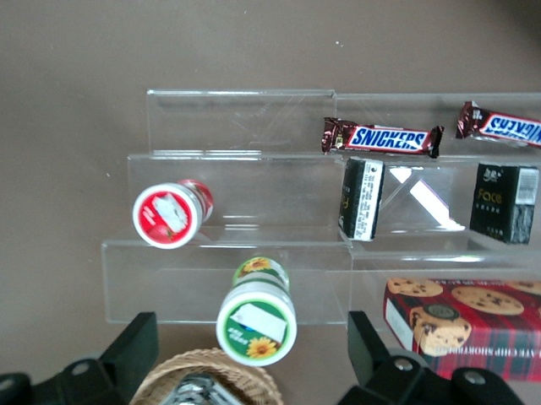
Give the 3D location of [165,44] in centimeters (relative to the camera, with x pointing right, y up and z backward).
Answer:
(-13.9, 20.2, -41.1)

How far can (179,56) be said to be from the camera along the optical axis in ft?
1.357

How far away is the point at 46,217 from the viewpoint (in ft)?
1.443

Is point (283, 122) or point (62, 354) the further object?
point (62, 354)

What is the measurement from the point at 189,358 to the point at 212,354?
31 mm

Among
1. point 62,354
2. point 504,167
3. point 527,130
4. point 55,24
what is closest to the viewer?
point 504,167

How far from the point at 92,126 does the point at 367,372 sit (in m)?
0.444

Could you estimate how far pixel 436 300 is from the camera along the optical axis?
0.255 meters

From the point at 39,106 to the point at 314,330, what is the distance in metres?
0.480

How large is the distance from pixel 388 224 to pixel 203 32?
0.346 meters

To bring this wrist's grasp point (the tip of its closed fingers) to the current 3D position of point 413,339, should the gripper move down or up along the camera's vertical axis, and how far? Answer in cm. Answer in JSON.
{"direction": "down", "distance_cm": 4.6}

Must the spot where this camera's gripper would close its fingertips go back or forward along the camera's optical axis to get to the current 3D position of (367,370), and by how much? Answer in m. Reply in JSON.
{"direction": "back", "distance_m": 0.047}

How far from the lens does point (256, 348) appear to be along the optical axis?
21.8 cm

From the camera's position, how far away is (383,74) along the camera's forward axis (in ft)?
1.372

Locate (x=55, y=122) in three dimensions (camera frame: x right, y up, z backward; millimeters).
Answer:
(-287, 105, -423)

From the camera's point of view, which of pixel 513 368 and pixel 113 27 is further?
pixel 113 27

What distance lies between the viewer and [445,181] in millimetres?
428

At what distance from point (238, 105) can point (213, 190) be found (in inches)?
4.55

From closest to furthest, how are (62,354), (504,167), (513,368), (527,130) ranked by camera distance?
1. (513,368)
2. (504,167)
3. (527,130)
4. (62,354)

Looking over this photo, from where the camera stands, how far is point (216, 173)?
433 millimetres

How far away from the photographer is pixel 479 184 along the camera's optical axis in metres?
0.337

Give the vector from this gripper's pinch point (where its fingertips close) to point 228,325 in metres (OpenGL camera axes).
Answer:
(-0.021, -0.028, -0.061)

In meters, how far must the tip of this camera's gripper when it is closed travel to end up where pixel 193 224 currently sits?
0.135

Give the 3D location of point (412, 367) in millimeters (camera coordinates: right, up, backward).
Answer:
(40, -48, -93)

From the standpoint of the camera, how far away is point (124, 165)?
0.432 m

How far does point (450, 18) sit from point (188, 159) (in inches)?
15.09

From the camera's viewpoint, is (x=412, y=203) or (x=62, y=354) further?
(x=62, y=354)
